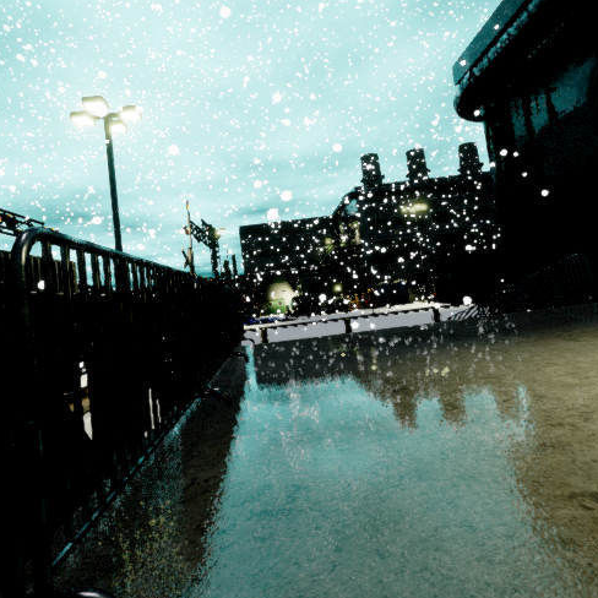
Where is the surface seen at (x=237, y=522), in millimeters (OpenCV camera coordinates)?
(-210, 739, 1349)

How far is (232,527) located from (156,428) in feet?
2.08

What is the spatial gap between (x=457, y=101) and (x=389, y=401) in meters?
15.2

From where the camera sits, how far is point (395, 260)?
4865cm

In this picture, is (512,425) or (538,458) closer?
(538,458)

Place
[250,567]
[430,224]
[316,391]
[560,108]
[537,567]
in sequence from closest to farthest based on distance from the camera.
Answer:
[537,567] < [250,567] < [316,391] < [560,108] < [430,224]

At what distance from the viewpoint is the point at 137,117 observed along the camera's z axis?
1412cm

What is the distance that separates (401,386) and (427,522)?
66.1 inches

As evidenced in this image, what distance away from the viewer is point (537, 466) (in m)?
1.53

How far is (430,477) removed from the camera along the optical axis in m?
1.53

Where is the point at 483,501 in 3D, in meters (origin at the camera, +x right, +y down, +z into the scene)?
(0.59, 0.64, 1.33)

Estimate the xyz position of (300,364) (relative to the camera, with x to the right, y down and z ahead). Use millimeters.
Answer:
(8, 693, 4290)

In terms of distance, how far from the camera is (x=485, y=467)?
156cm

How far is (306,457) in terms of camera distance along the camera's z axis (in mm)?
1820

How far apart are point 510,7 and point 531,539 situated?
50.6 feet

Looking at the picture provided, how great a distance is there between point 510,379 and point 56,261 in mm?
11970

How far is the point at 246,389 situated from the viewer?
337cm

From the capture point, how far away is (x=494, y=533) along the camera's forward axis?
1171 mm

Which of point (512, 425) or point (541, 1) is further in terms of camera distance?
point (541, 1)

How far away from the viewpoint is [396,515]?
1.31 metres

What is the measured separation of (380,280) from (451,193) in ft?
46.3

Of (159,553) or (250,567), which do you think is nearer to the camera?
(250,567)

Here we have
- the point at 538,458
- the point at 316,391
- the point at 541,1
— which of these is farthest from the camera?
the point at 541,1
